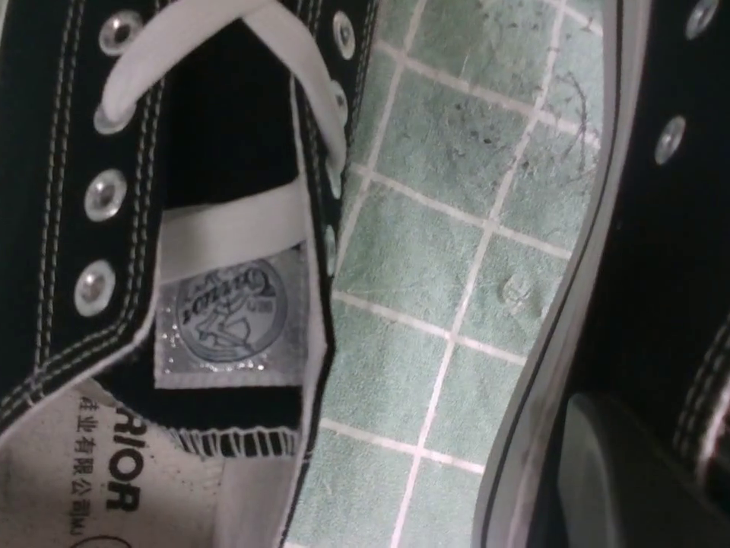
the spot at pixel (100,431) vs the spot at pixel (414,304) farther: spot at pixel (414,304)
distance camera to the spot at pixel (67,250) (metres): 0.13
line length the spot at pixel (414,304) to the spot at pixel (69,432) (metres): 0.11
